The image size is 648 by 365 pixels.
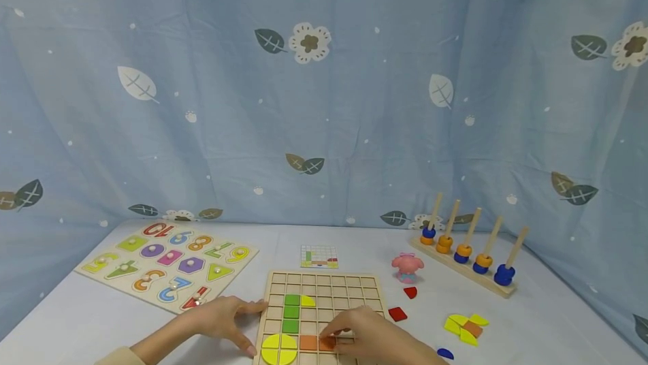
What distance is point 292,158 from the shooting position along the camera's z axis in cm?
71.5

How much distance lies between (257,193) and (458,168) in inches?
19.37

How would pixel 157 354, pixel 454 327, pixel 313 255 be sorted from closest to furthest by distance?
pixel 157 354, pixel 454 327, pixel 313 255

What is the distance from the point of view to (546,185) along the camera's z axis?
696mm

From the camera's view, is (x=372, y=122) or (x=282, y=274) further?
(x=372, y=122)

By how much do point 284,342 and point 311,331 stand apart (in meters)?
0.05

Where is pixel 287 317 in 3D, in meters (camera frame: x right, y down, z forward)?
(-0.063, 0.253, 0.528)

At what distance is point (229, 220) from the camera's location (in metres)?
0.79

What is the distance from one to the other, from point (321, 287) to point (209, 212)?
35.5 cm

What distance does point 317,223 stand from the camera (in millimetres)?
807

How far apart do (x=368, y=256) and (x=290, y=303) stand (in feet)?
0.74

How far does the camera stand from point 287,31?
592 millimetres

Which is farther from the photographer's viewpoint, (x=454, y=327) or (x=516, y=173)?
(x=516, y=173)

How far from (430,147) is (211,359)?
618 mm

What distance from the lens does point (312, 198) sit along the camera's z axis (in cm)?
77.1

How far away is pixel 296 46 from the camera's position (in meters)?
0.61

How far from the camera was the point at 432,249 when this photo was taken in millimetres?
740

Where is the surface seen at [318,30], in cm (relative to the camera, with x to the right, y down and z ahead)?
(-1.2, -31.8, 59.6)

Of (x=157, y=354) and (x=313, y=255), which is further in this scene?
(x=313, y=255)

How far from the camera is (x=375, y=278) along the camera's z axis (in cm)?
64.2

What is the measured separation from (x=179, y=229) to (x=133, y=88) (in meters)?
0.36

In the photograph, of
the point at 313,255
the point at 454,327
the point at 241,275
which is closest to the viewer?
the point at 454,327

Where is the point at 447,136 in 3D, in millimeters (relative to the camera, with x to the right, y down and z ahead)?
(274, -114, 727)
